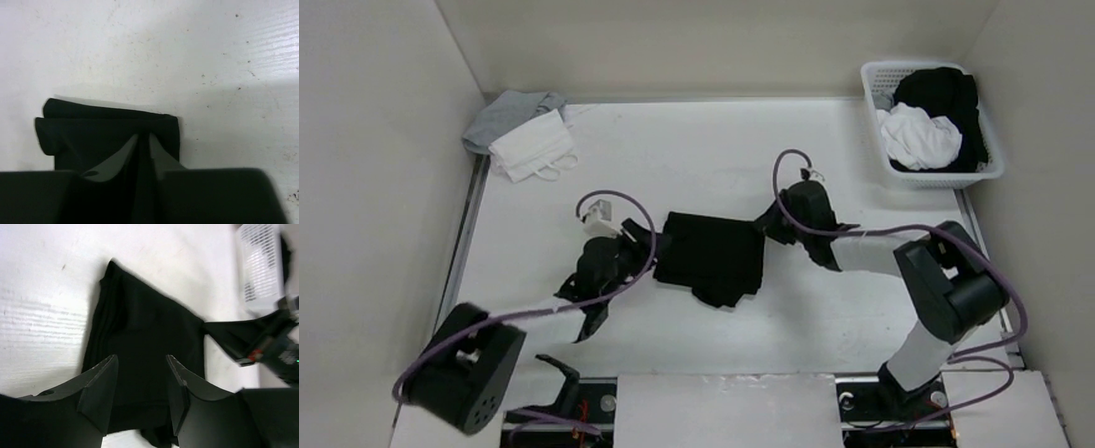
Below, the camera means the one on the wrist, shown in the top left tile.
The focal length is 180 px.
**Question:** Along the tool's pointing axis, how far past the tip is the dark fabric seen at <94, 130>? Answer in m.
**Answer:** approximately 0.028 meters

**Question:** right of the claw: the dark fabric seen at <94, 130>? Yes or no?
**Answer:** no

